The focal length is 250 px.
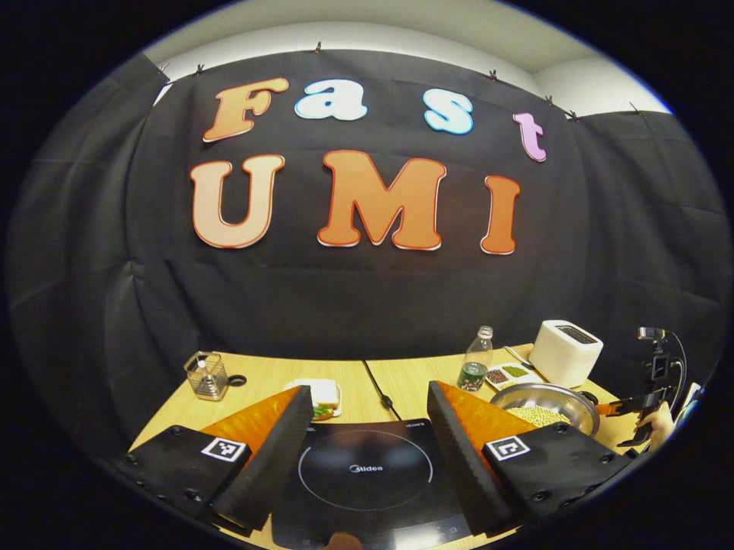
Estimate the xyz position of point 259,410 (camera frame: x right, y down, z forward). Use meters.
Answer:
(-0.055, 0.078, 0.098)

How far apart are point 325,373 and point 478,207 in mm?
715

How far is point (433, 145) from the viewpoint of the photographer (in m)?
0.638

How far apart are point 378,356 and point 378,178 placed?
2.052ft

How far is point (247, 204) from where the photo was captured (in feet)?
1.997

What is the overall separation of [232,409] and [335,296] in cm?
44.2

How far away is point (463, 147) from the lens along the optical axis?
0.648 metres

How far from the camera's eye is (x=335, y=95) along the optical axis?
581mm

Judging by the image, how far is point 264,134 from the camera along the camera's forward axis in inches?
22.68

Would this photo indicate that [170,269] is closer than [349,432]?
No

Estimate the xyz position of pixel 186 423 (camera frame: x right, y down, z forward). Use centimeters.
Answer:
(-35.8, 33.5, 29.3)

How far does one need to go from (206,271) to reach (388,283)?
0.552 metres

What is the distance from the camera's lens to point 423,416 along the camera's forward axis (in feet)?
1.389

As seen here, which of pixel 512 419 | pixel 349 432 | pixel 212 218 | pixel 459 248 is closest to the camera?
pixel 512 419

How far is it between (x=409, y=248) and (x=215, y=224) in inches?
22.73

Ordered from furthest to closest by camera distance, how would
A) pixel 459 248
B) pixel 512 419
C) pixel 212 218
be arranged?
pixel 459 248, pixel 212 218, pixel 512 419

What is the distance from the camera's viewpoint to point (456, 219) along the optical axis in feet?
2.274

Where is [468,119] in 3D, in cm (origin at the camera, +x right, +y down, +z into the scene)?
(35.4, -61.8, 63.3)

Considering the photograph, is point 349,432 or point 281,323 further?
point 281,323

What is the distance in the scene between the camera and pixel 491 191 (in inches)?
27.04

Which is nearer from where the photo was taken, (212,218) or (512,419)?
(512,419)

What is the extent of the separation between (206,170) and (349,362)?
78.3 centimetres

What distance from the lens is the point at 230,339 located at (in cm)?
67.0
